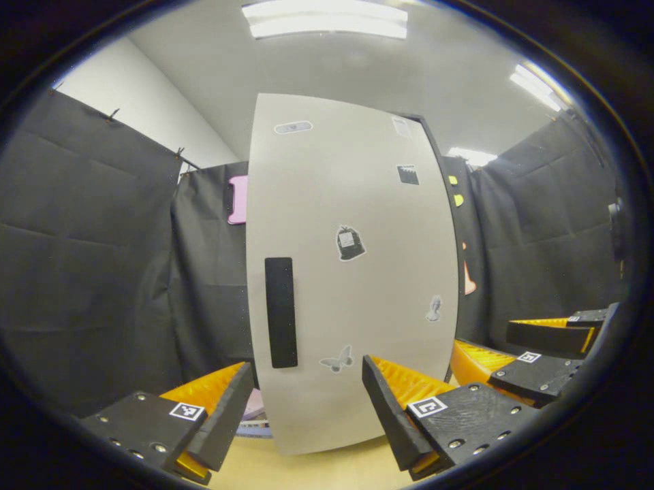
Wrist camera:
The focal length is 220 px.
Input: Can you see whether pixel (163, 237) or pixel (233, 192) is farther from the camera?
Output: pixel (233, 192)
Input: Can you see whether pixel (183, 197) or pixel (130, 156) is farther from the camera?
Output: pixel (183, 197)
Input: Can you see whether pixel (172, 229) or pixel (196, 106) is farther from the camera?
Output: pixel (196, 106)
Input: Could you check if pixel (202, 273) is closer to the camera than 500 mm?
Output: no
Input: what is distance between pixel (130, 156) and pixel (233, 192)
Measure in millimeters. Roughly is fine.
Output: 672
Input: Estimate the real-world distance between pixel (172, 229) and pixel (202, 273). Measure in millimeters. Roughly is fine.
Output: 388
